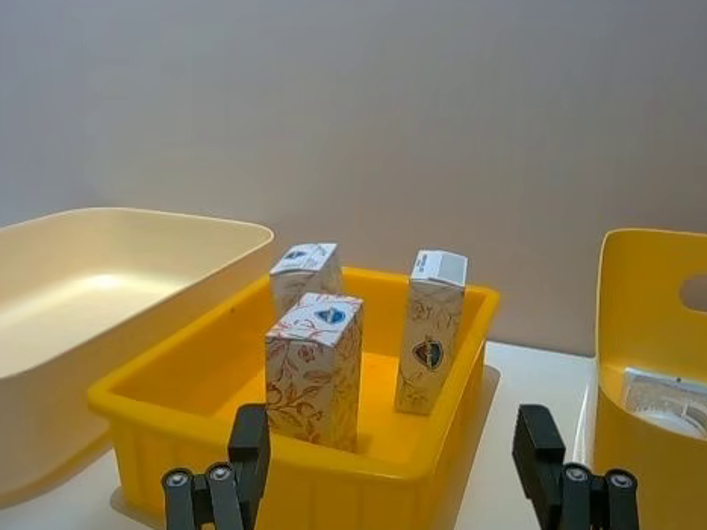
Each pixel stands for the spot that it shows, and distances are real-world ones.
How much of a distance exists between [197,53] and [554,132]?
324 millimetres

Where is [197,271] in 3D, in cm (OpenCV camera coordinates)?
(-16.0, 0.8, 61.2)

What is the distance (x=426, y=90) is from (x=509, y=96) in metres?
0.07

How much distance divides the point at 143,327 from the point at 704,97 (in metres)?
0.41

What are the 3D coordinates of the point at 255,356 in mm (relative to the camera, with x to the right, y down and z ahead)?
(-74, 70, 448)

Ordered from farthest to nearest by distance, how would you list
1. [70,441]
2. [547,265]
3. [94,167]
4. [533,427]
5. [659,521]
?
[94,167]
[547,265]
[70,441]
[659,521]
[533,427]

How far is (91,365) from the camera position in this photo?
34.0 centimetres

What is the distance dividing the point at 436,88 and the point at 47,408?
0.36 metres

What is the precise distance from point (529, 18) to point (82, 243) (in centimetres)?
47.8

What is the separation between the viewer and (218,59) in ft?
1.80

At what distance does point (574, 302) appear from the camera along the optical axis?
49.5cm

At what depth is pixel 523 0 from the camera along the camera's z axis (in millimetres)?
444

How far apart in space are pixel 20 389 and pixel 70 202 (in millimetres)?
419

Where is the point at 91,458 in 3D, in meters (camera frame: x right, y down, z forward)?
(-0.159, 0.117, 0.353)

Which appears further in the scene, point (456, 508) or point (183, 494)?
point (456, 508)

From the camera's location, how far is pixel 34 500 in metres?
0.32

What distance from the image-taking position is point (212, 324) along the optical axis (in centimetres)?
38.7

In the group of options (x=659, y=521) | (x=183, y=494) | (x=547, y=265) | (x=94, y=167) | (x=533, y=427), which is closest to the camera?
(x=183, y=494)

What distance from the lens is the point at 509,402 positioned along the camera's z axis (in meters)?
0.43

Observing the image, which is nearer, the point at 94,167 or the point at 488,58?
the point at 488,58

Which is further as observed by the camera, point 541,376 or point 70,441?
point 541,376

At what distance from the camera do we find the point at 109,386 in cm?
30.0

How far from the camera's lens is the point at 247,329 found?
1.414ft
